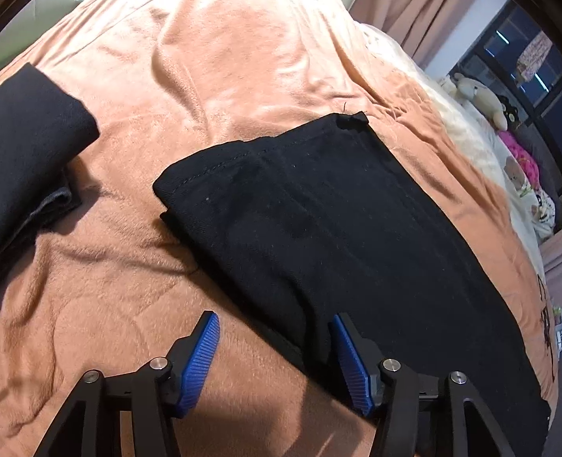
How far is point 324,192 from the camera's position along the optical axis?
0.166 metres

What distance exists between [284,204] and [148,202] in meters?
0.078

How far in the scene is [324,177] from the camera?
175 millimetres

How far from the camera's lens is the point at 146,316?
91 millimetres

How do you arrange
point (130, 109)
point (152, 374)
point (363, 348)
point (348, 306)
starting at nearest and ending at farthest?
point (152, 374) → point (363, 348) → point (348, 306) → point (130, 109)

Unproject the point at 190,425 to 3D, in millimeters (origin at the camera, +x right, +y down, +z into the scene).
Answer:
(-39, 83, 71)

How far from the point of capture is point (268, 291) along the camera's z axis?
0.354 ft

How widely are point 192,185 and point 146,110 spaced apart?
0.397 ft

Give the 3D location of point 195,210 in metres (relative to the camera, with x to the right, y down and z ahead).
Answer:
(-0.039, -0.009, 0.105)

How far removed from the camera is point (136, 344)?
8.2 centimetres

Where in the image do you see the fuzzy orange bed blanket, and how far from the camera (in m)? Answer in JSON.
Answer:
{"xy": [200, 66], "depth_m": 0.196}

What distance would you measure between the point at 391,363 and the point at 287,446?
0.220ft

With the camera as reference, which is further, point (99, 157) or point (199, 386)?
point (99, 157)

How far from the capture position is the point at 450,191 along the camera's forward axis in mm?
284

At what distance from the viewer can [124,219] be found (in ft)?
0.345

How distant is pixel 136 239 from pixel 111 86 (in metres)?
0.179

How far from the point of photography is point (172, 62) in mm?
174

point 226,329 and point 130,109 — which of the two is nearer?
point 226,329
